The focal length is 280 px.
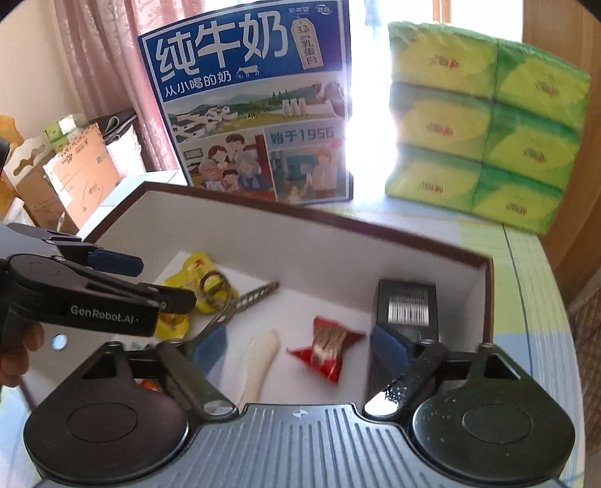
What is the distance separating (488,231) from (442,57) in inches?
9.24

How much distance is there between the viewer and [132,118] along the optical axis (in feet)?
3.643

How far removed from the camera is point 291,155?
33.0cm

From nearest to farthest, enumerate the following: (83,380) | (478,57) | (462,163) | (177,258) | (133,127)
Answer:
(83,380)
(478,57)
(462,163)
(177,258)
(133,127)

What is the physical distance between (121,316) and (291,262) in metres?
0.164

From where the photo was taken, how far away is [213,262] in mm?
331

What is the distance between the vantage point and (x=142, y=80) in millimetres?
1024

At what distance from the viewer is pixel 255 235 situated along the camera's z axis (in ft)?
0.831

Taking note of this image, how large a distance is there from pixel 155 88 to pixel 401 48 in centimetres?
28.3

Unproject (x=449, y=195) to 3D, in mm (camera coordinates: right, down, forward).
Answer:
(205, -88, 338)

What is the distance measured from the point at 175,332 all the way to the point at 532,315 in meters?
0.391

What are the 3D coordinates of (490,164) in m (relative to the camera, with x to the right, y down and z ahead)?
(0.240, -0.120, 0.279)

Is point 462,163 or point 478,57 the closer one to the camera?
point 478,57

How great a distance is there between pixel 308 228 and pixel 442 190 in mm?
235

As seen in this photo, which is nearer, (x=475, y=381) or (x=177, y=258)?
(x=475, y=381)

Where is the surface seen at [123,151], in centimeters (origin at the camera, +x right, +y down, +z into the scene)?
(-86.0, -53.2, 110.1)

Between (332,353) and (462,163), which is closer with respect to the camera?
(332,353)

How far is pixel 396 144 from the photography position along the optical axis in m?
0.327

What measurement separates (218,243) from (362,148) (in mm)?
219

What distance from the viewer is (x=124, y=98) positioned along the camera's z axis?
3.746ft

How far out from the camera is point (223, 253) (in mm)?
305

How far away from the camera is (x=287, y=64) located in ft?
0.796

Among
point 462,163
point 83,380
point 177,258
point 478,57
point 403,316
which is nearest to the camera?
point 83,380
